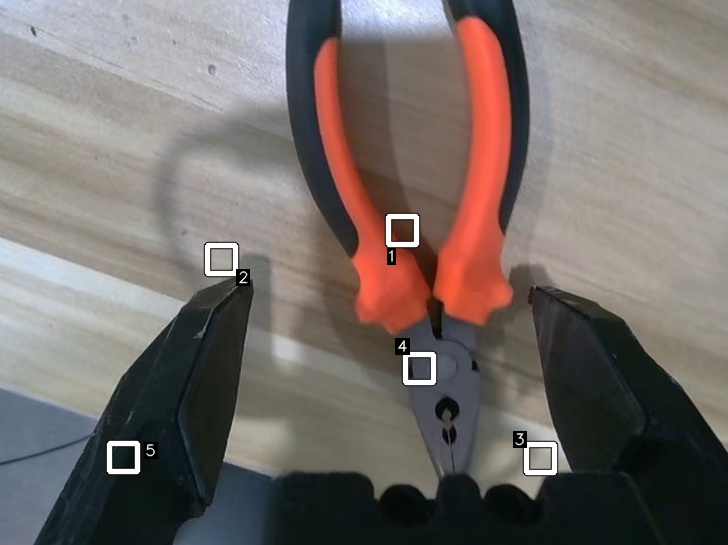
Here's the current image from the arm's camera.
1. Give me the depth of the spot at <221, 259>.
15 cm.
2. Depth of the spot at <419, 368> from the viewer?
Roughly 14 cm from the viewpoint.
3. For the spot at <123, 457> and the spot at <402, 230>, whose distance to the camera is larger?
Probably the spot at <402, 230>.
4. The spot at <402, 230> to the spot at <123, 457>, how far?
roughly 9 cm
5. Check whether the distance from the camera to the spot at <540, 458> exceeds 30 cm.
nope
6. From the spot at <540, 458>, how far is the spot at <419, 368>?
Roughly 6 cm in a straight line.
